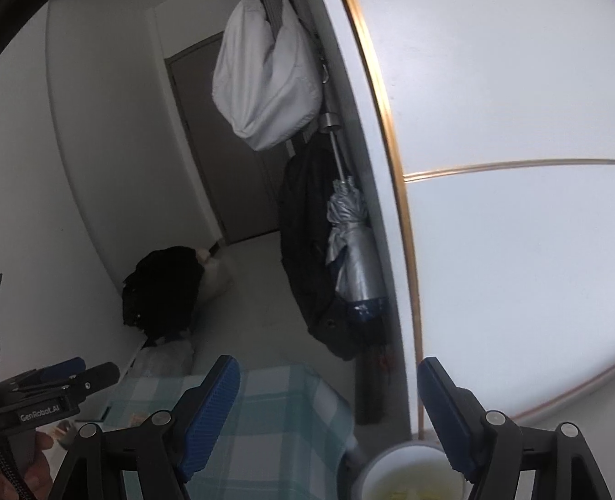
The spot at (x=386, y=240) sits 28.9 centimetres from the camera.
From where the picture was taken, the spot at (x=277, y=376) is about 41.5 centimetres away.
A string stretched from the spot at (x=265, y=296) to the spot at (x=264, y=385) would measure 117.4 centimetres.
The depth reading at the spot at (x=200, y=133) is 231.9 centimetres.
